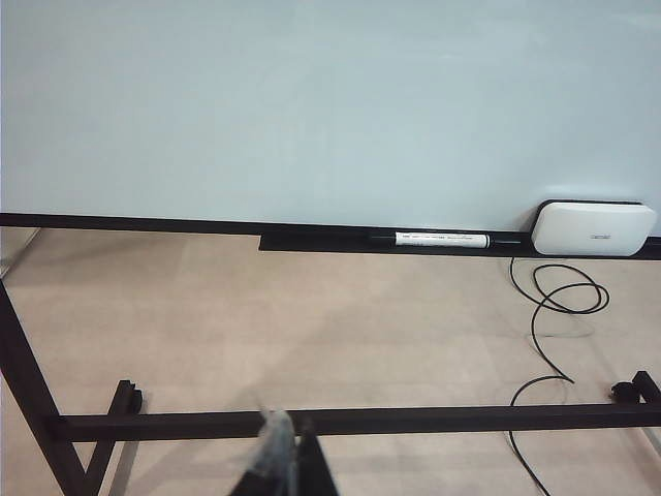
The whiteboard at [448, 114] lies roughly 16.4 inches from the fingertips.
